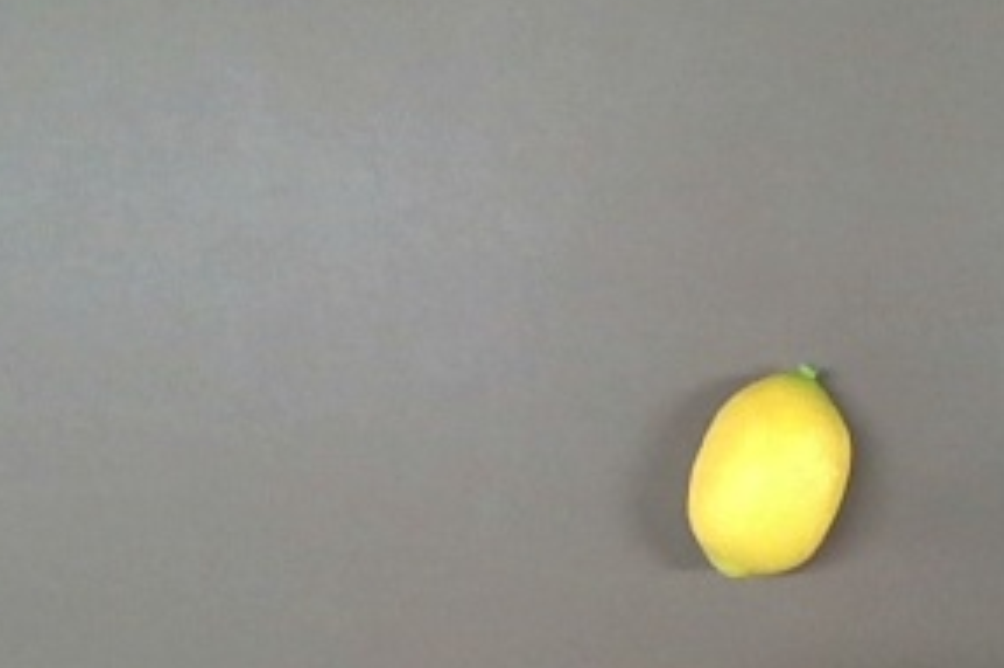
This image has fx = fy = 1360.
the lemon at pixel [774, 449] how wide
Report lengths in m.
I'd say 0.063 m.
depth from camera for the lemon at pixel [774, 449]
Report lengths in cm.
54.8 cm or so.
